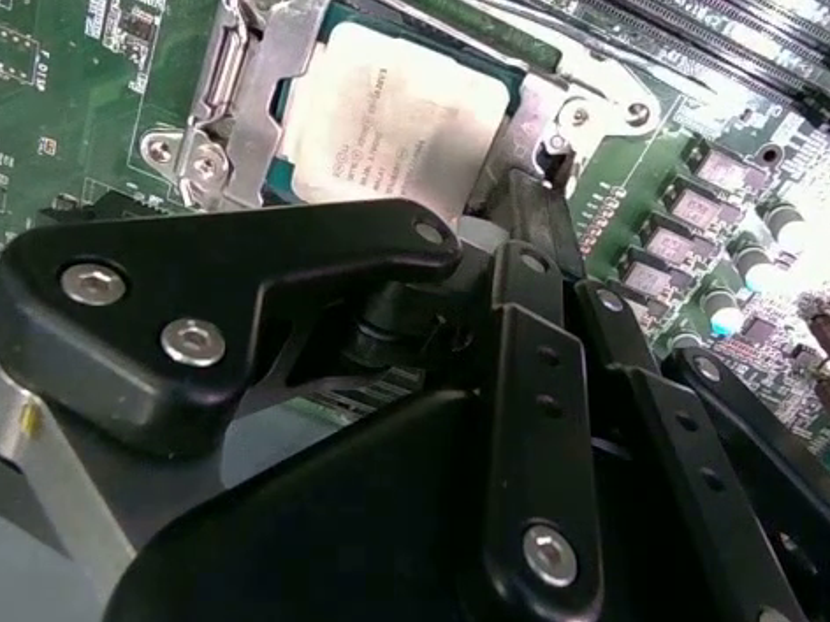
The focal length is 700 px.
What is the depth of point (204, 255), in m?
0.086
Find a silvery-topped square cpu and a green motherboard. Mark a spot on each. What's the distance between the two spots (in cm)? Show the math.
Silvery-topped square cpu: pixel (391, 115), depth ≈ 14.9 cm
Green motherboard: pixel (21, 71), depth ≈ 15.7 cm
Gap across the image ≈ 8.6 cm
Depth gap = 15.7 - 14.9 = 0.8 cm
Straight-line distance = √(gap across the image² + depth gap²) = √(8.6² + 0.8²) = 8.6 cm
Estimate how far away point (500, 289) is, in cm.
11.0
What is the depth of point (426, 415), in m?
0.085
